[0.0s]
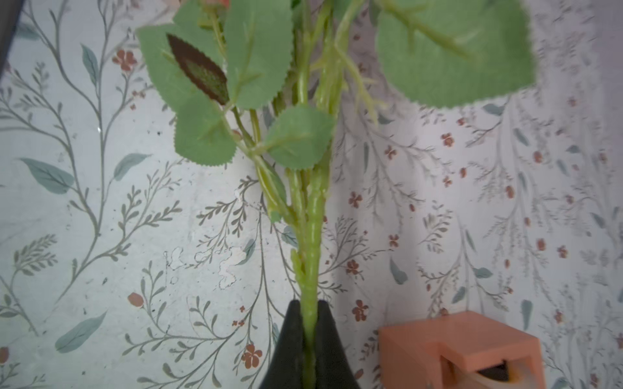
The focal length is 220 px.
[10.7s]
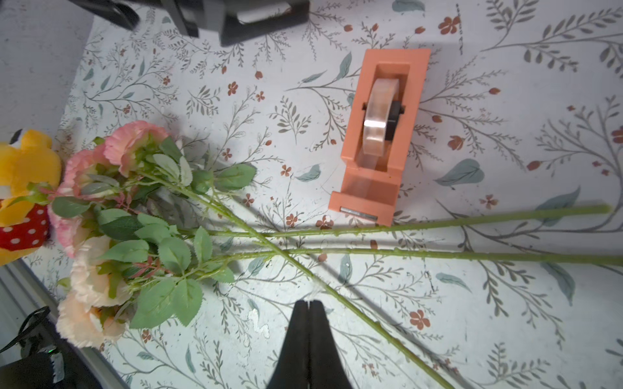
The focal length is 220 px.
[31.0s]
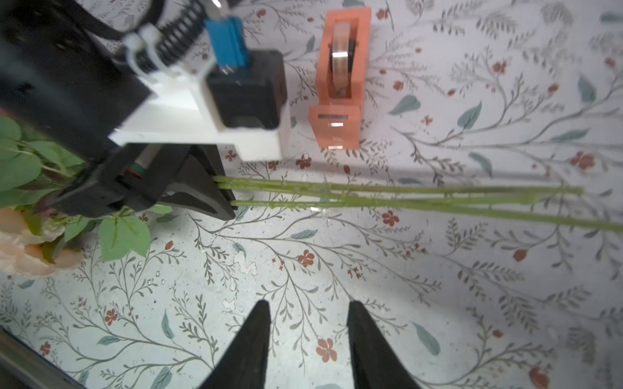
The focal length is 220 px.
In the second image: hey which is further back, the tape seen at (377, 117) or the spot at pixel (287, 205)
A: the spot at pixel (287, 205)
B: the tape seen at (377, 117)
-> A
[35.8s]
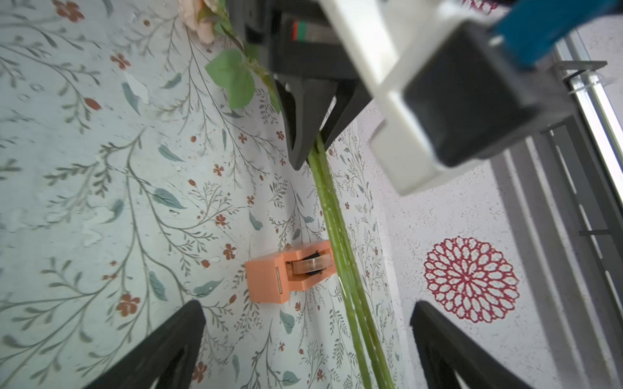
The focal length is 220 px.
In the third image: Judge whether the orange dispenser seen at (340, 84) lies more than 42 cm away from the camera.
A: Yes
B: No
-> B
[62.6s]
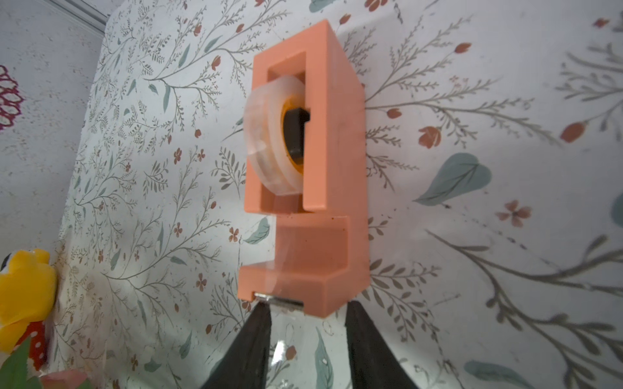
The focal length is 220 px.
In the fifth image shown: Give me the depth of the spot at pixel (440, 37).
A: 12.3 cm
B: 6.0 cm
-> A
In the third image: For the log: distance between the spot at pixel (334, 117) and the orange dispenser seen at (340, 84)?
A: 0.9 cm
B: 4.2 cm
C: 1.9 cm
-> B
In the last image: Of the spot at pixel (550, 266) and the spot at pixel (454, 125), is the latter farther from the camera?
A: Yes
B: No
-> A
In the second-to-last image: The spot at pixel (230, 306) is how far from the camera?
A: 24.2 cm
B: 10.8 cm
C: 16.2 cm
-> A
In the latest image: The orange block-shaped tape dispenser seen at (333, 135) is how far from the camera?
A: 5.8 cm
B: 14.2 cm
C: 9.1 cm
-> C
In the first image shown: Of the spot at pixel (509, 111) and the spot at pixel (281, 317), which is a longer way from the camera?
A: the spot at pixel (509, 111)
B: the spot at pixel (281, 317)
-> A
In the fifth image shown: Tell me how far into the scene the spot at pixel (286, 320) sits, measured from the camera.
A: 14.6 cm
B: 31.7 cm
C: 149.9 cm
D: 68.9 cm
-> A
